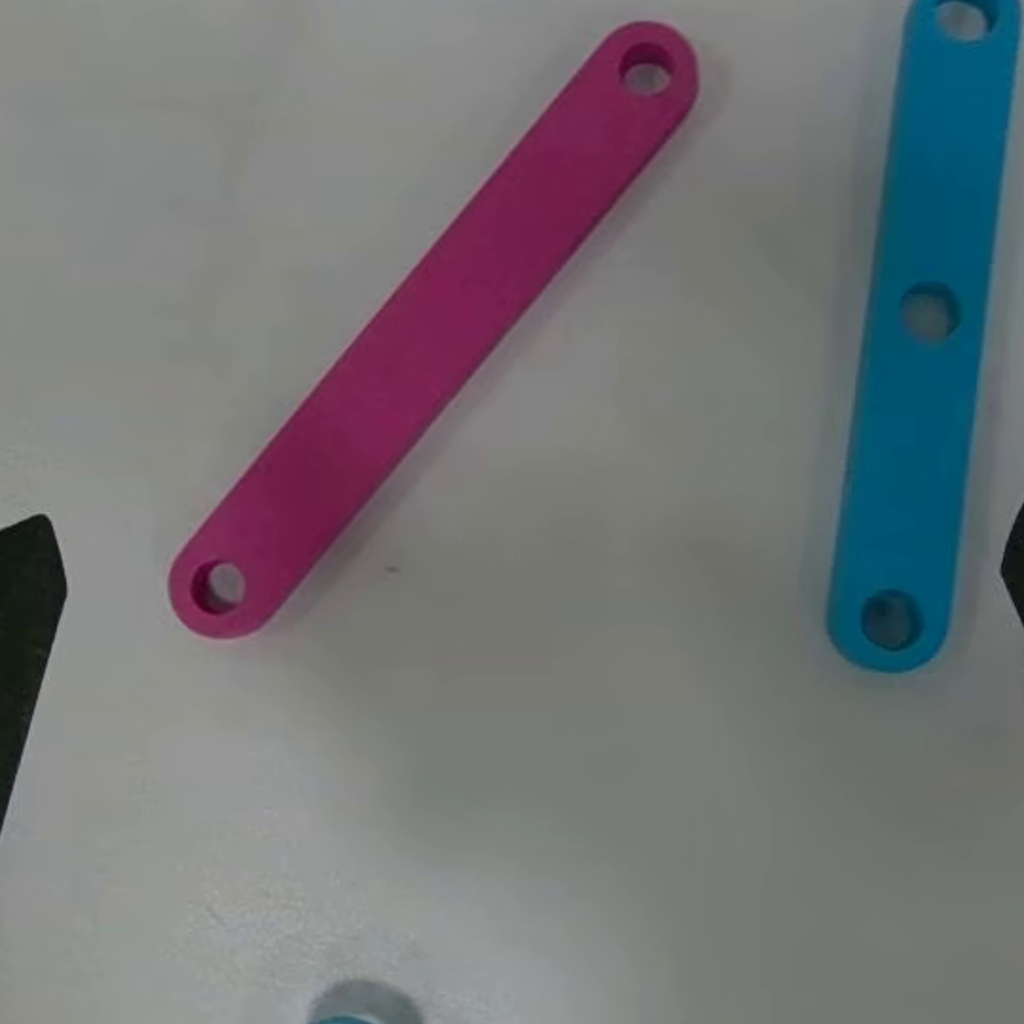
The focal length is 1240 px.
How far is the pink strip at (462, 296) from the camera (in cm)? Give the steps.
True span ~ 12.8 cm
Opposite edges: (189, 627), (680, 34)
Span in pixels = sqrt((680 - 189)**2 + (627 - 34)**2) = 770 px
Depth = focal length * true span / span in pixels = 1240 * 12.8 / 770 = 20.6 cm
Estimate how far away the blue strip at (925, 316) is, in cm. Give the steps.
True span ~ 1.9 cm
Opposite edges: (868, 309), (985, 324)
Span in pixels = sqrt((985 - 868)**2 + (324 - 309)**2) = 118 px
Depth = focal length * true span / span in pixels = 1240 * 1.9 / 118 = 20.0 cm
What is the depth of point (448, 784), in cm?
20.7
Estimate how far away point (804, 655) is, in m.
0.204
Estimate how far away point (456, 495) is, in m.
0.211
